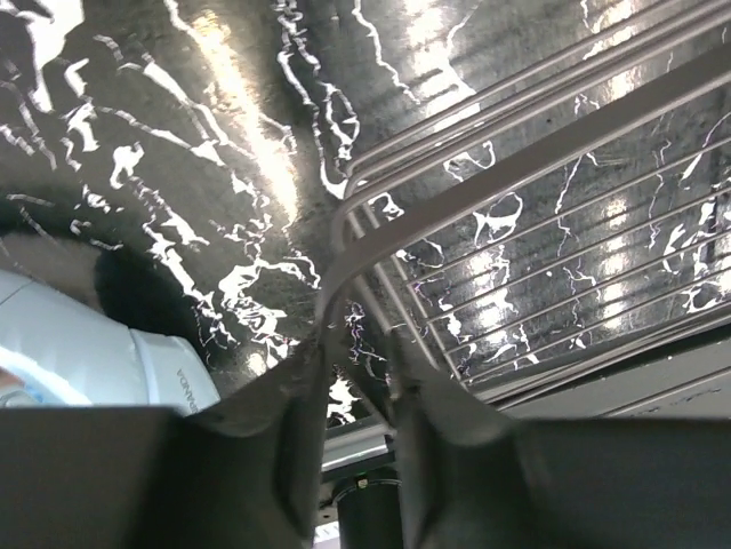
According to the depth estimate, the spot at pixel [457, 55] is 18.2 cm from the camera.
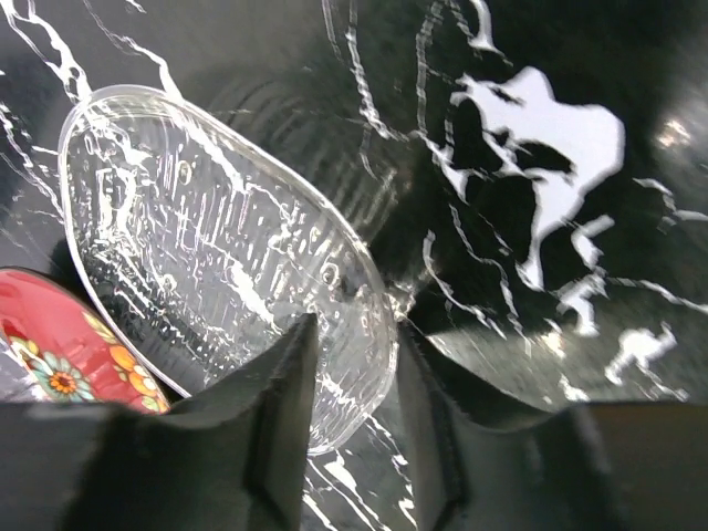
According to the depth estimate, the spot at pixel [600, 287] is 11.3 cm from the camera.
